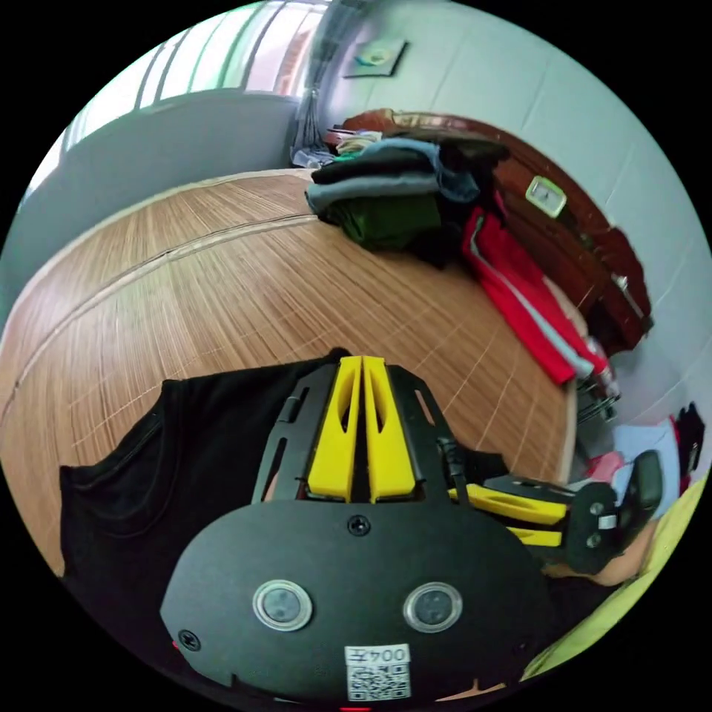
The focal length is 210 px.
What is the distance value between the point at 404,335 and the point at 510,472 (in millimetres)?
348

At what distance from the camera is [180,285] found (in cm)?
35.7

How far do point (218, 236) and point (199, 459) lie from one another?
2.051ft

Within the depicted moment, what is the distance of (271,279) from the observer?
432mm

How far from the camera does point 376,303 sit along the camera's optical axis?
466 millimetres

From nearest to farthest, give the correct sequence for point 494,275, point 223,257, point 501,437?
1. point 501,437
2. point 223,257
3. point 494,275

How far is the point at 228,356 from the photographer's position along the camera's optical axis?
1.012ft

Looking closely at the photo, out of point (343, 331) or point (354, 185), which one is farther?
point (354, 185)

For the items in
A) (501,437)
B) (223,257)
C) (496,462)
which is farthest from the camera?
(223,257)

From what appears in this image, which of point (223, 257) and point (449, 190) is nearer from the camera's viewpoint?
point (223, 257)

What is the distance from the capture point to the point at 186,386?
0.765 ft

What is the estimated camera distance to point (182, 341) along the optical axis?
0.965ft

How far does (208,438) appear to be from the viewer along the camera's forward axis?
224 mm

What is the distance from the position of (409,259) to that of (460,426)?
56.1cm

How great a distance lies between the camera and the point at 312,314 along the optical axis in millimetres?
402

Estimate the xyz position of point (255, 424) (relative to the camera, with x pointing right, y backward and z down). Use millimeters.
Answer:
(-138, -254, 85)

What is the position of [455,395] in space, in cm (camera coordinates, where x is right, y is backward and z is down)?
(18.7, -37.3, 6.5)

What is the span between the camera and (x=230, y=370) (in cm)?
29.6

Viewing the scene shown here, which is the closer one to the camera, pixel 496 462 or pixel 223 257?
pixel 496 462

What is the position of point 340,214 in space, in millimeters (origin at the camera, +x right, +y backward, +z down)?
(-56, -568, -467)

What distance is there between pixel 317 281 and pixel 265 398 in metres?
0.306

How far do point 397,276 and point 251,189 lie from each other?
1.015 m

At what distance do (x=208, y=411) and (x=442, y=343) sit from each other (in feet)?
1.506
